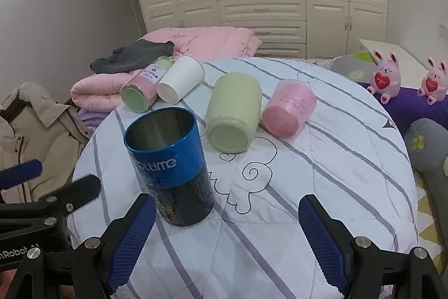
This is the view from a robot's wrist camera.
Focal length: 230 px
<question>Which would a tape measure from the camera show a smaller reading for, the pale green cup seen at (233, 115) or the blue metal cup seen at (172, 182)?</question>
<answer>the blue metal cup</answer>
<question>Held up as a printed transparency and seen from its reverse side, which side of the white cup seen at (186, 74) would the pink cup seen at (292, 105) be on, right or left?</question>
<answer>left</answer>
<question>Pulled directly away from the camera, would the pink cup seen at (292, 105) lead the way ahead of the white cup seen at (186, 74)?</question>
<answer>no</answer>
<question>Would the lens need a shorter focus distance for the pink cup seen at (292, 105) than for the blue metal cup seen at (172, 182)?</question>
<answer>no</answer>
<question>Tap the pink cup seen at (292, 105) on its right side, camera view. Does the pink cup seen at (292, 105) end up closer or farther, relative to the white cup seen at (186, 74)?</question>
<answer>closer</answer>
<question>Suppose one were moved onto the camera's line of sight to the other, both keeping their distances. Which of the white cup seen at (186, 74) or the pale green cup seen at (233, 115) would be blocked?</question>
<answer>the white cup</answer>
